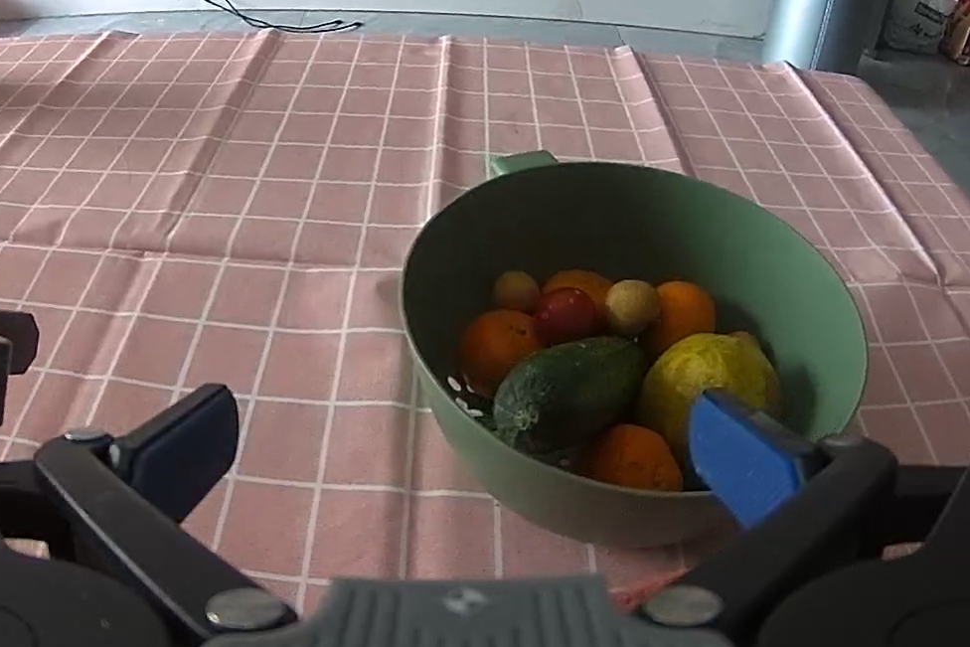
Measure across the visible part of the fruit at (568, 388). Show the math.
Physical size ~ 3.4 cm
Endpoints: (557, 345), (583, 443)
Size in pixels = sqrt((583 - 557)**2 + (443 - 345)**2) = 101 px
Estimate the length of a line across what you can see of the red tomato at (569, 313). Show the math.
Physical size ~ 2.9 cm
Endpoints: (534, 321), (597, 307)
Size in pixels = sqrt((597 - 534)**2 + (321 - 307)**2) = 65 px
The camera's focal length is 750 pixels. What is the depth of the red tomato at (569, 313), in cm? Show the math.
Distance = focal length * physical size / size in pixels = 750 * 2.9 / 65 = 33.5 cm
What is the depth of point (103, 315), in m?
0.365
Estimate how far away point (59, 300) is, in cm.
37.1
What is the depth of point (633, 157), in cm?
53.0
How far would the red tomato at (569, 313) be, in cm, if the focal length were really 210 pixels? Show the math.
Distance = focal length * physical size / size in pixels = 210 * 2.9 / 65 = 9.4 cm
